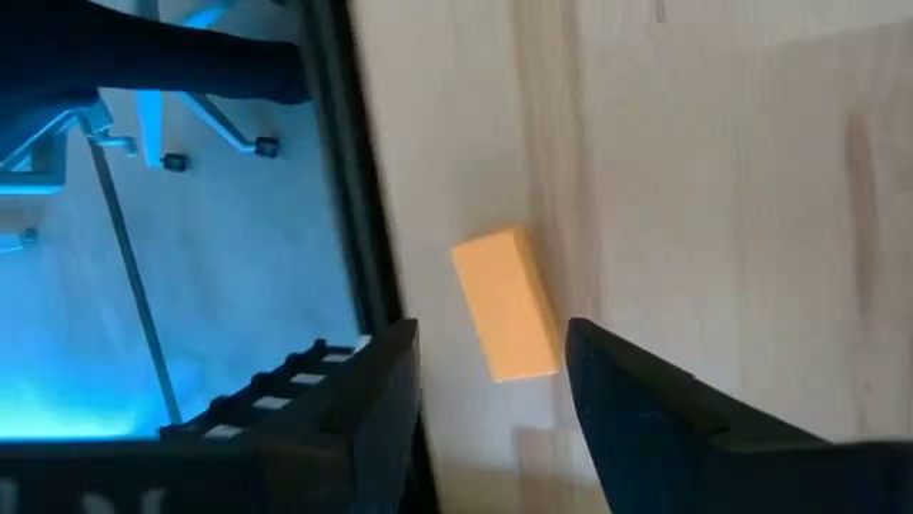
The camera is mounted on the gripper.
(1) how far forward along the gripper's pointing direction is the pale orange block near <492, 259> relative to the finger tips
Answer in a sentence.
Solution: In the gripper's forward direction, the gap from the tips to the pale orange block near <492, 259> measures 88 mm.
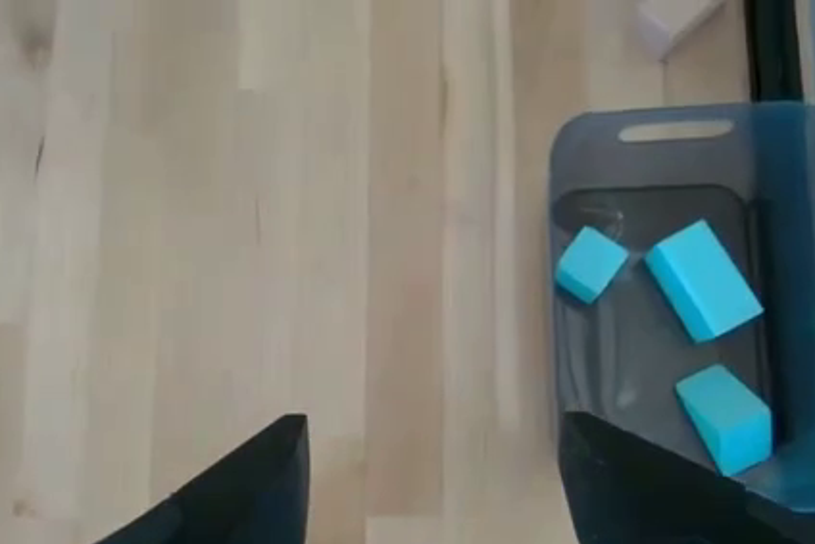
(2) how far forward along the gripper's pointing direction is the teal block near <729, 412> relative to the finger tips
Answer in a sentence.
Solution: In the gripper's forward direction, the gap from the tips to the teal block near <729, 412> measures 218 mm.
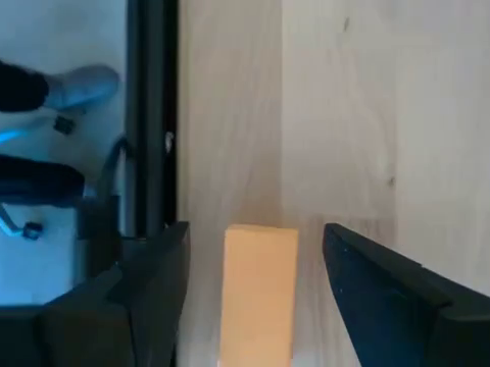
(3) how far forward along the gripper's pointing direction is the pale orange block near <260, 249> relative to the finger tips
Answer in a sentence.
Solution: In the gripper's forward direction, the gap from the tips to the pale orange block near <260, 249> measures 25 mm.
